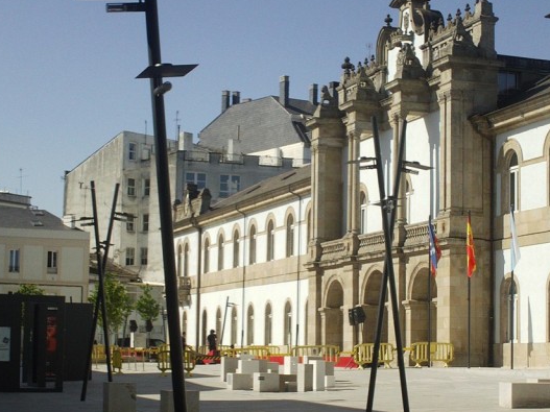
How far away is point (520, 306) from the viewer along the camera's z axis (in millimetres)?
45474

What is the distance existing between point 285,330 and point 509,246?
71.8 feet

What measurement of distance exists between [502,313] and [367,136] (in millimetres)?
13560

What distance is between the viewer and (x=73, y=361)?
134 feet

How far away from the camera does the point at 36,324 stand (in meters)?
35.5

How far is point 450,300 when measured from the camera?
46.8 m

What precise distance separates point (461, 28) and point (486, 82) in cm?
248

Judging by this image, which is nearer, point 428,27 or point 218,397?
point 218,397

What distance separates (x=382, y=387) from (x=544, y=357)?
928 centimetres

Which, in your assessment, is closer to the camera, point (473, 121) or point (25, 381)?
point (25, 381)

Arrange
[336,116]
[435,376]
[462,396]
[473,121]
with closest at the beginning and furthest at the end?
[462,396]
[435,376]
[473,121]
[336,116]

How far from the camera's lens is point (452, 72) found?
4853 cm

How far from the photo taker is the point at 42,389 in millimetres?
35640

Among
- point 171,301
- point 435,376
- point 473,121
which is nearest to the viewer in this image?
point 171,301

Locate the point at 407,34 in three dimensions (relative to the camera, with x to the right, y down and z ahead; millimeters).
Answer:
(5979, -7714, 53988)

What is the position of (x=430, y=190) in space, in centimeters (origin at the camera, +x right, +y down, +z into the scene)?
(658, -66, 5055)

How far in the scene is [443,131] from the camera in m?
48.6

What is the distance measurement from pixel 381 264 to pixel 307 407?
2521 cm

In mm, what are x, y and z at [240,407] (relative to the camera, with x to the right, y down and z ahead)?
(-816, 4778, 28292)

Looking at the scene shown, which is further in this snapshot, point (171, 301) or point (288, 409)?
point (288, 409)

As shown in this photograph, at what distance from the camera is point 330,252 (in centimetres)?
5932

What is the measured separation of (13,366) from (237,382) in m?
6.66

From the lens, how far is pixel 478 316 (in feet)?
154
